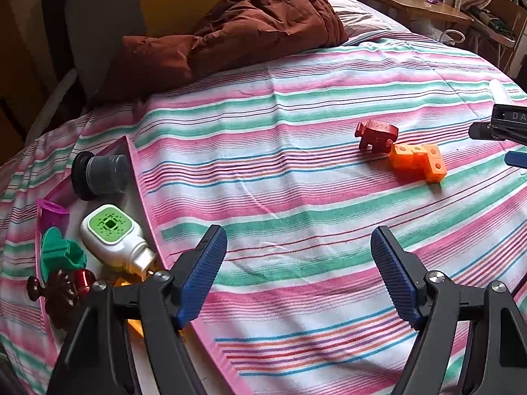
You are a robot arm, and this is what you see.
Which one's further back, the pink tray or the green cap? The pink tray
Depth reading at the brown quilt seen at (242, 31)? 336 mm
Across, is the red toy animal bigger than 70 mm? (Y/N) N
Tell me the distance from the viewpoint to the red toy animal. 245 mm
I need the actual distance from the pink tray seen at (133, 165) to the grey-black cylinder seen at (102, 175), not the on-screen one. 39 mm
